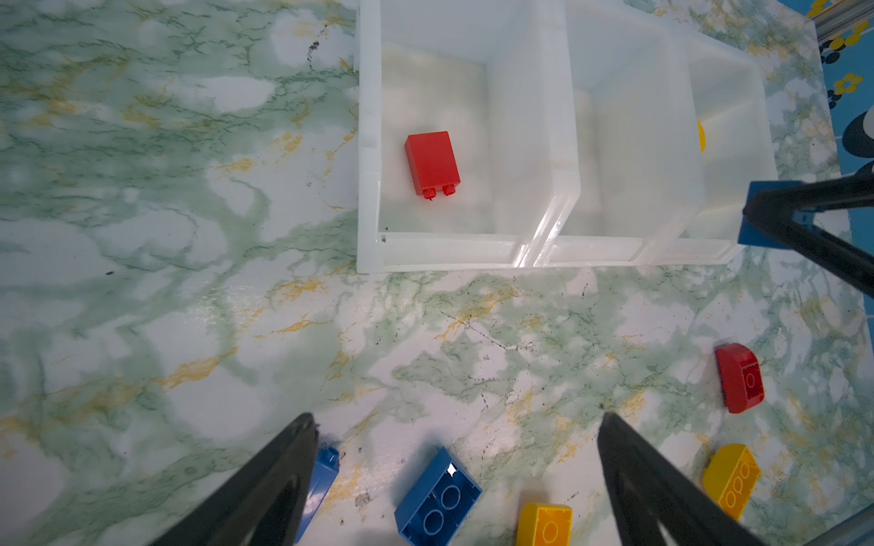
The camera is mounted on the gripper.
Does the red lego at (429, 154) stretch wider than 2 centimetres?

yes

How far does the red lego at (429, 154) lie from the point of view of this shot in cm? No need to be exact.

22 centimetres

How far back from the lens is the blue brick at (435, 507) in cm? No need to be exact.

20 centimetres

